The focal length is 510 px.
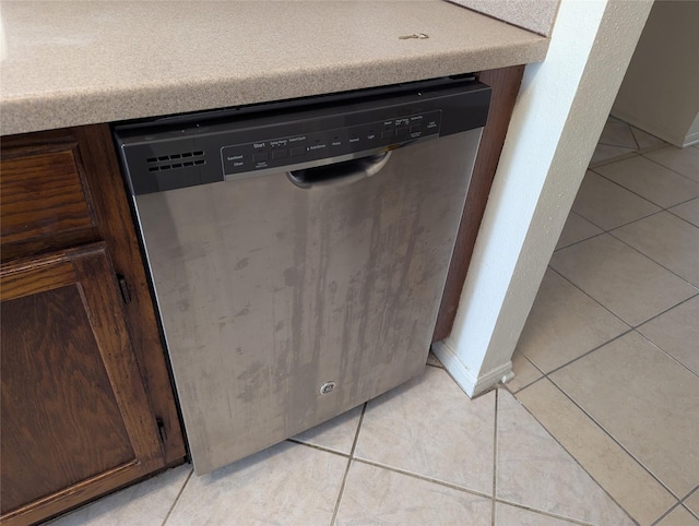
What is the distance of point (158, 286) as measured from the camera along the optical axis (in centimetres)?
78

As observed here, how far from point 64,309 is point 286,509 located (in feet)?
2.26

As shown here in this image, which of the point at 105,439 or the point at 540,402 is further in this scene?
the point at 540,402

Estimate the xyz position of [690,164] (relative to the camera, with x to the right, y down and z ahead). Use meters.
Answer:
(1.79, -0.52, 2.66)

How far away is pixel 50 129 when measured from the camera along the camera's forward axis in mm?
611

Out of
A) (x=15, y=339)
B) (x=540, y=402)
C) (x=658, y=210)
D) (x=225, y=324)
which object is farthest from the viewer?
(x=658, y=210)

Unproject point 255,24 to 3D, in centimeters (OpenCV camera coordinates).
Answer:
(-17, -42, 89)

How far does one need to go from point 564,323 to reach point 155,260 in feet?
4.53

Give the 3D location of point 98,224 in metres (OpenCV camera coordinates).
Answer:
(-0.36, -0.06, 0.72)

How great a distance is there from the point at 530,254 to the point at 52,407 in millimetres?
996

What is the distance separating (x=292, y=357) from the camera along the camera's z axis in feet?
3.39

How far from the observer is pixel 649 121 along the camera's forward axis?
2.90 metres

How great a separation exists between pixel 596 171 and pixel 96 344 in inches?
96.6

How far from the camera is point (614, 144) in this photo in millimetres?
2779

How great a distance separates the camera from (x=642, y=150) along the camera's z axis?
275cm

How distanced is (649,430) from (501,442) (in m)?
0.43

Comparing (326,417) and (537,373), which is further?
(537,373)

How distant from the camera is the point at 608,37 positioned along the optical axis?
0.87 m

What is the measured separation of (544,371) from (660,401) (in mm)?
327

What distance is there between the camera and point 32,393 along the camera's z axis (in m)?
0.80

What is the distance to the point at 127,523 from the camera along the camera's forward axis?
110 centimetres

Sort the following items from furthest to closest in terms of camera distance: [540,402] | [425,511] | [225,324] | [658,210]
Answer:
[658,210] > [540,402] > [425,511] > [225,324]

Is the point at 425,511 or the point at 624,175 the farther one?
the point at 624,175
